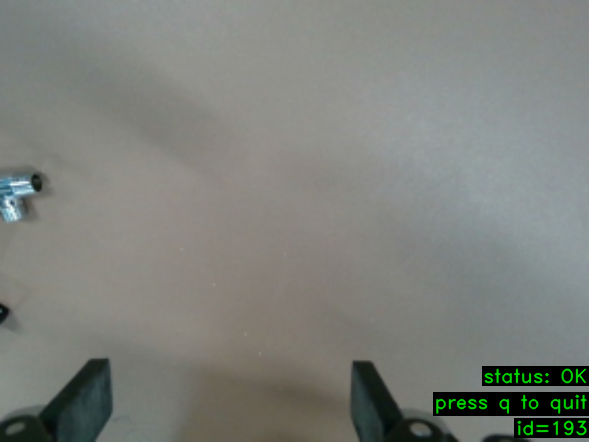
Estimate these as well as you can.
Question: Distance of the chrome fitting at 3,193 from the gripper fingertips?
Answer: Roughly 25.9 centimetres.

